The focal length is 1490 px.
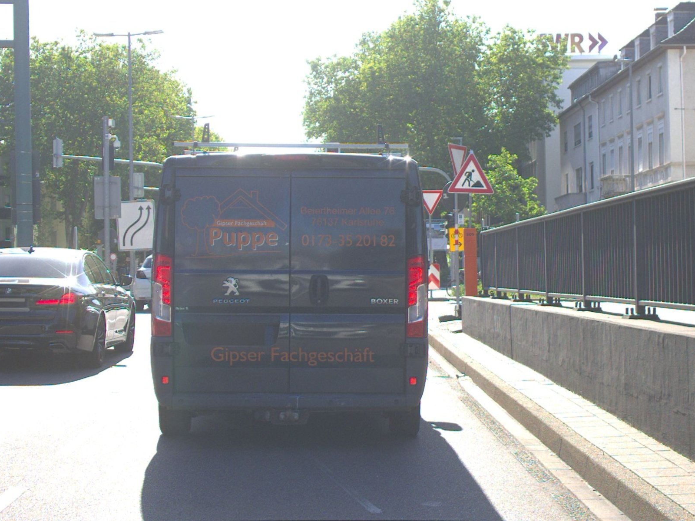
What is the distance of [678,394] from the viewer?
377 inches

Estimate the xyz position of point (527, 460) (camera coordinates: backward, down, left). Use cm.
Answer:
(-1052, 141, -127)

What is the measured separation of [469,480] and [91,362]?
8698mm

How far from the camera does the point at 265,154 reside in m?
11.7

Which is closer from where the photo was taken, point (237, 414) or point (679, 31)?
point (237, 414)

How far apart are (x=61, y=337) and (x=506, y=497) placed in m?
8.58

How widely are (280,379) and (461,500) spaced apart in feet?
6.89

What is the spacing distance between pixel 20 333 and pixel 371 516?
9198 millimetres

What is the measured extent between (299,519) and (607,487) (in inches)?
80.8

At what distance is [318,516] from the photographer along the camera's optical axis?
830 cm

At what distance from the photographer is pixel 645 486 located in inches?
332

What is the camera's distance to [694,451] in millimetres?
9197

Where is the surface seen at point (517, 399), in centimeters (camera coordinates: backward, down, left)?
(-1349, 125, -154)

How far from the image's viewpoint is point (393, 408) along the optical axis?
1043cm

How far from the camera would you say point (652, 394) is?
1036 cm

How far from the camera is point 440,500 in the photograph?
8893 mm

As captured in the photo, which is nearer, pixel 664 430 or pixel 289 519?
pixel 289 519

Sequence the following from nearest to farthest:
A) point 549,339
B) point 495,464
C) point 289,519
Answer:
point 289,519
point 495,464
point 549,339

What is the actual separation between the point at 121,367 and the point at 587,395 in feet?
23.4

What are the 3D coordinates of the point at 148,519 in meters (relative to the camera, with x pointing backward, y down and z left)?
(-8.16, 1.41, 1.09)

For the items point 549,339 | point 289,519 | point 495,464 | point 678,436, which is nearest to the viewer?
point 289,519

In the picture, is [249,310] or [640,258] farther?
[640,258]

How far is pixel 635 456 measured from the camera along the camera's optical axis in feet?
31.4
